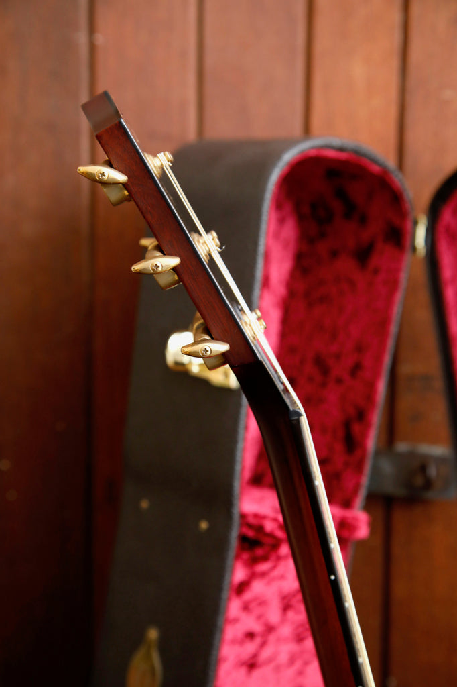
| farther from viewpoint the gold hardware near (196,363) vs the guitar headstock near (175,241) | The gold hardware |
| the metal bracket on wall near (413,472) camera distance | 85.1 cm |
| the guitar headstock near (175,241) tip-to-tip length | 16.2 cm |
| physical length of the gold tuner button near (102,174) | 2.6 cm |
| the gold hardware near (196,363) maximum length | 5.6 cm |
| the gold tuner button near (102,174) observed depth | 45.2 cm |
